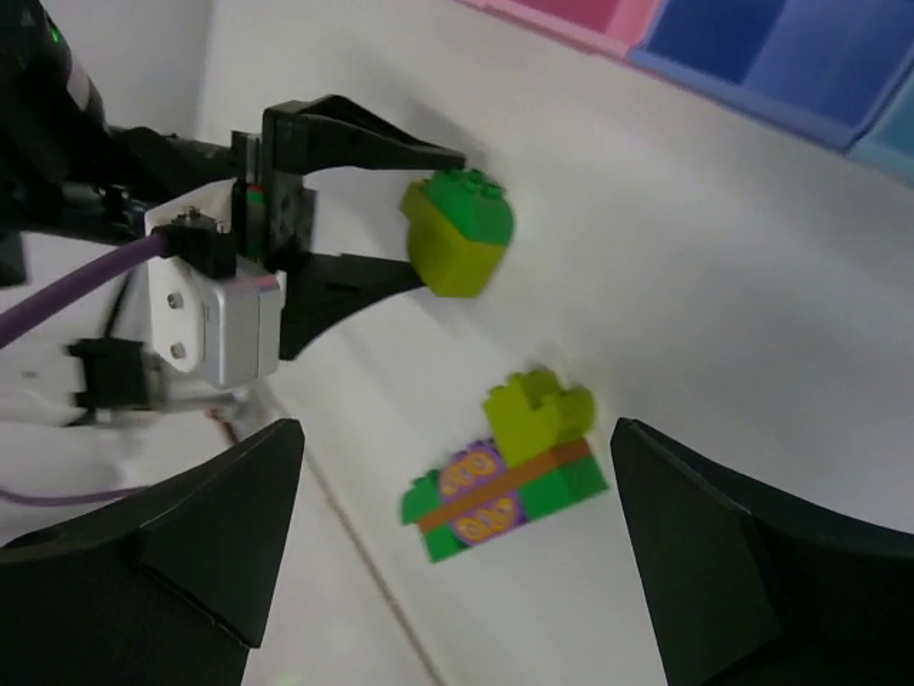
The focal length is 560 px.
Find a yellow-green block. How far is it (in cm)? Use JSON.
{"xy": [534, 415], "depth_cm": 27.8}
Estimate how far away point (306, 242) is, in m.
0.313
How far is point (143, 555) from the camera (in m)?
0.074
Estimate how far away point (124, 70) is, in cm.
67.6
